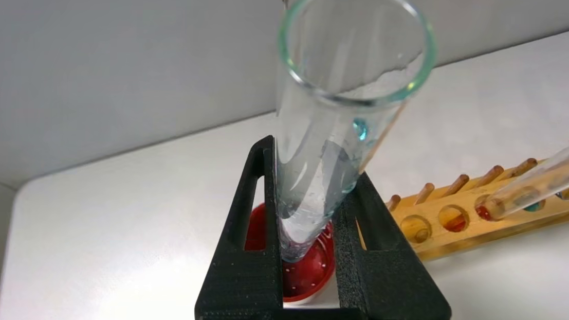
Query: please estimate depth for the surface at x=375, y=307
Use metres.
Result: I'd say 0.068 metres.
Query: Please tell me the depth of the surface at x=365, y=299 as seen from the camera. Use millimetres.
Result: Close to 70 millimetres.
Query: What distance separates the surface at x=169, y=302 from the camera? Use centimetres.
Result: The depth is 34.6 centimetres.
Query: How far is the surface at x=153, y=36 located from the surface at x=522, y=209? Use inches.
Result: Looks like 13.5 inches.
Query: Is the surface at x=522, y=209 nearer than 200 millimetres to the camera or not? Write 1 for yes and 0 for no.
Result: 0
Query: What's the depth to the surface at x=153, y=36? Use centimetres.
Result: Roughly 29.9 centimetres from the viewpoint.
